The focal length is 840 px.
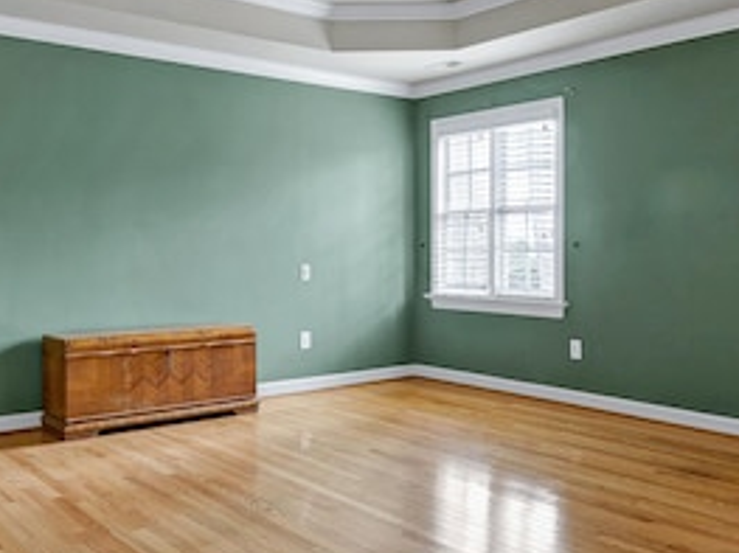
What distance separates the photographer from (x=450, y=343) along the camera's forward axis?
279 inches

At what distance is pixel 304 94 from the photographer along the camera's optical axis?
671 cm

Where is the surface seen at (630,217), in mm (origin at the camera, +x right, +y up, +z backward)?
(1793, 402, -5543)

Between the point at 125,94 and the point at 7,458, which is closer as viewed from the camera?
the point at 7,458

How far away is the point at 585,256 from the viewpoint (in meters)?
5.89

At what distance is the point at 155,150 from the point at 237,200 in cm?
70

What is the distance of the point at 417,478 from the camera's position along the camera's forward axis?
420 cm

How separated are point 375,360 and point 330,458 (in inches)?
103

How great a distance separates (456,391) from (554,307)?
1073 mm

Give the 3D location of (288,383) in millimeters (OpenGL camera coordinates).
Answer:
(-599, -823, -6658)

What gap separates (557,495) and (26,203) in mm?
3762

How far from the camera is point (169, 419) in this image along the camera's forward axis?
223 inches

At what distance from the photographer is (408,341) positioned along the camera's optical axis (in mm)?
7451

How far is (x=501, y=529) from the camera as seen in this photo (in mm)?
3433

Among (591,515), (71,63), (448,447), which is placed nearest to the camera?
(591,515)

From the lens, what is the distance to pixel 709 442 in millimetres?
4764

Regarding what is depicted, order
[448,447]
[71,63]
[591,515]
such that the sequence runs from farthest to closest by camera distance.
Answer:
[71,63] → [448,447] → [591,515]

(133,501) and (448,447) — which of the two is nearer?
(133,501)

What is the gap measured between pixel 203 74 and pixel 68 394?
7.99 feet

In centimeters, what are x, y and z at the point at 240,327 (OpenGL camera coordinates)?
(-90, -36, -620)

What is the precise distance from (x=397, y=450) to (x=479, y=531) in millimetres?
1381

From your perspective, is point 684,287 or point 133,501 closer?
point 133,501

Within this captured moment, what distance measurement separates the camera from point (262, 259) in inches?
258
